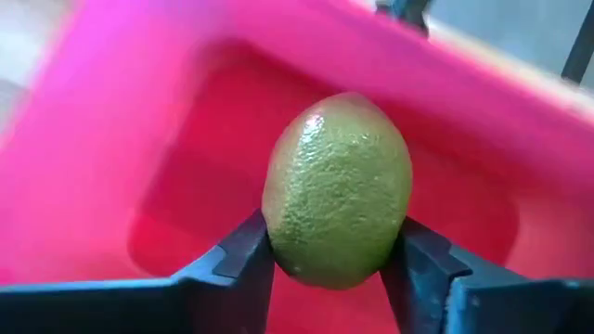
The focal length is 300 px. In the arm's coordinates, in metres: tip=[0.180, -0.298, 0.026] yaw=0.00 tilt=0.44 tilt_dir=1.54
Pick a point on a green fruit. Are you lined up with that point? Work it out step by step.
Green fruit: pixel (338, 189)
Spot straight below the gripper: (332, 218)
Gap right in the image ~ -0.002 m
Gap up in the image ~ 0.010 m
Image right, in the arm's axes = (cos(yaw), sin(yaw)) = (cos(0.00), sin(0.00)) = (1.000, 0.000)
Image up, in the arm's axes = (-sin(yaw), cos(yaw)) = (0.000, 1.000)
Move = gap right * image right + gap up * image up = -0.002 * (1.000, 0.000) + 0.010 * (0.000, 1.000) = (-0.002, 0.010) m
New position = tip + move = (0.180, -0.298) + (-0.002, 0.010) = (0.178, -0.288) m
Length of the move = sqrt((-0.002)**2 + 0.010**2) = 0.010 m
Lined up (within 0.02 m)? 0.010 < 0.02, so yes
